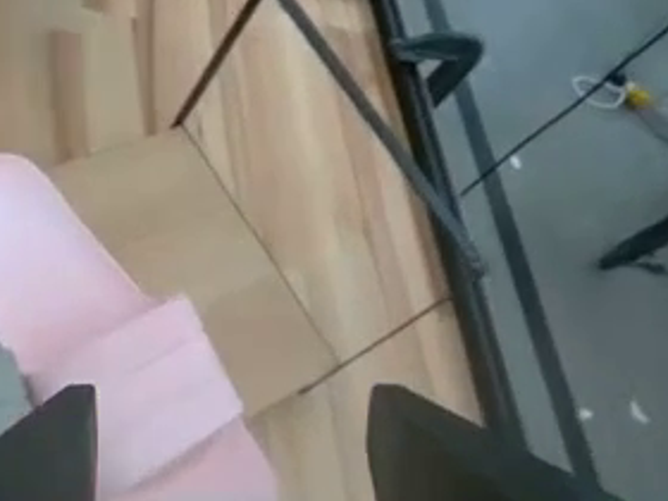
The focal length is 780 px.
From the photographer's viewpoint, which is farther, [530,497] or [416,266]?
[416,266]

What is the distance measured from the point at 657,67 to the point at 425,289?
2.570 meters

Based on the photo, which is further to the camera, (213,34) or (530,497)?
(213,34)

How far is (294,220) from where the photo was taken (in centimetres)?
61.4

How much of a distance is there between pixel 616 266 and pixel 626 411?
1.370 feet

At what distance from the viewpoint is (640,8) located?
3.143 metres

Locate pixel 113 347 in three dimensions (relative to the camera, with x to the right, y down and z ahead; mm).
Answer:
(-107, 47, 362)

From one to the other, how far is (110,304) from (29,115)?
0.199 metres

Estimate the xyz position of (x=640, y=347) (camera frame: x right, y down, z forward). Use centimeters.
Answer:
(75.8, 25.0, 215.7)

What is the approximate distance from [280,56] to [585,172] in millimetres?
1882

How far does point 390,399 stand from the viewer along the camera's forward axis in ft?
0.335

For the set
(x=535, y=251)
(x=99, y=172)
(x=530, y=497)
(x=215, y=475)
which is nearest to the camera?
(x=530, y=497)

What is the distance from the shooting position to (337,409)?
54.8 centimetres

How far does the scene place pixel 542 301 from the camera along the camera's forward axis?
81.11 inches

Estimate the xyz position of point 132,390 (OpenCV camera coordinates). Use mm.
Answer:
(-98, 68, 364)

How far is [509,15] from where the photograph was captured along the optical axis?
2.707m

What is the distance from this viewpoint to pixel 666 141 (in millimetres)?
2718

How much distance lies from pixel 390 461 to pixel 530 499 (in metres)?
0.027

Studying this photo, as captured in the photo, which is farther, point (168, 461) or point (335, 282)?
point (335, 282)

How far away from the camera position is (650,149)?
2650 millimetres

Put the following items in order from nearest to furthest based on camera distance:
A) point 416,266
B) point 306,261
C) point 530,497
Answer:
point 530,497 → point 306,261 → point 416,266

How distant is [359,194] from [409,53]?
0.565 ft

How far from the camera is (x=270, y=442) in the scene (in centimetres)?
50.8
